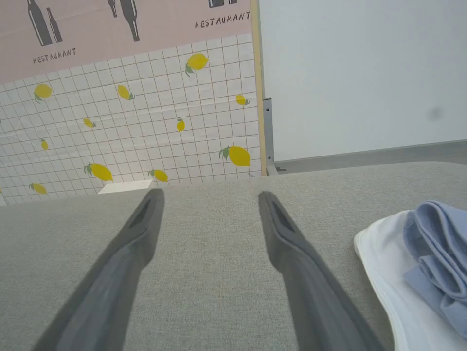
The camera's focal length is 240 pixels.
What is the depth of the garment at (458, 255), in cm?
17.8
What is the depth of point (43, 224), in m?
0.386
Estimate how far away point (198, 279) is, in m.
0.238
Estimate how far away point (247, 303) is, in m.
0.208
